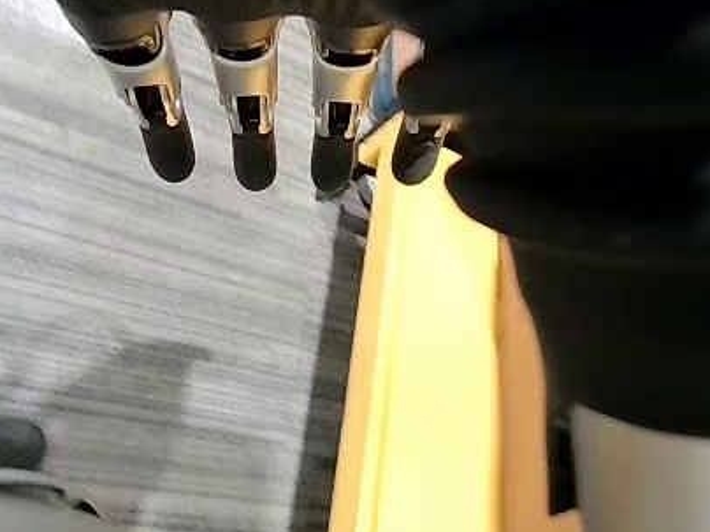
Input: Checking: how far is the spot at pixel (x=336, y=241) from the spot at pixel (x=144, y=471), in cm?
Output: Roughly 38.9 centimeters.
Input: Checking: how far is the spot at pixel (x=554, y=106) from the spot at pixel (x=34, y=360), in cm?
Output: Roughly 61.3 centimeters.
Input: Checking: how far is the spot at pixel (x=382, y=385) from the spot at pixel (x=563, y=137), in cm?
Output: Roughly 47.2 centimeters.
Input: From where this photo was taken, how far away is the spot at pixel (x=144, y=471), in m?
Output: Roughly 0.559 meters.
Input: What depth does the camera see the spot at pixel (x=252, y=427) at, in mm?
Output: Roughly 636 millimeters.
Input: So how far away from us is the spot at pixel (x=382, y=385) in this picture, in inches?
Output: Roughly 20.0 inches.
